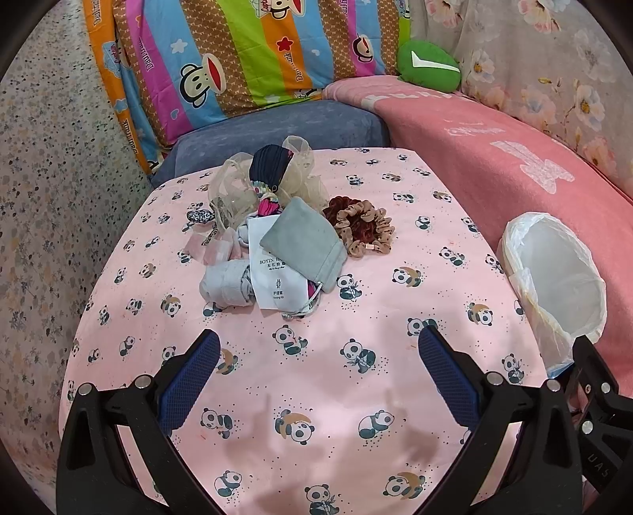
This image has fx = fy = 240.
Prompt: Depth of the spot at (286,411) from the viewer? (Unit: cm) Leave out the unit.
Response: 19

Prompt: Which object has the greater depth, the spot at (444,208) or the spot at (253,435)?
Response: spot at (444,208)

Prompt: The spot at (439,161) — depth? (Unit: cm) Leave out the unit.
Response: 56

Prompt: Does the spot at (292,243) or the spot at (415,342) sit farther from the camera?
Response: spot at (292,243)

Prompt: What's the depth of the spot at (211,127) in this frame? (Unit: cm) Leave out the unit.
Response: 80

